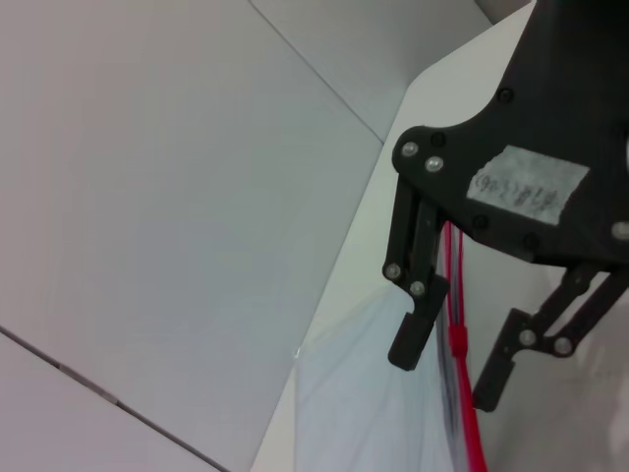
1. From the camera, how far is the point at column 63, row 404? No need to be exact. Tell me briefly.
Estimated at 0.40 m.
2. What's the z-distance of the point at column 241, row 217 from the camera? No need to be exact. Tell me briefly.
Roughly 0.55 m.
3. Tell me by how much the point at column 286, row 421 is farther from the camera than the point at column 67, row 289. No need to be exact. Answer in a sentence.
The gap is 0.08 m.
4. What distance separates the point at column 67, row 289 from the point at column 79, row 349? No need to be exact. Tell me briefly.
0.04 m or so.
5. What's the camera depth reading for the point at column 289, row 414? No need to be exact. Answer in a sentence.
That's 0.51 m.
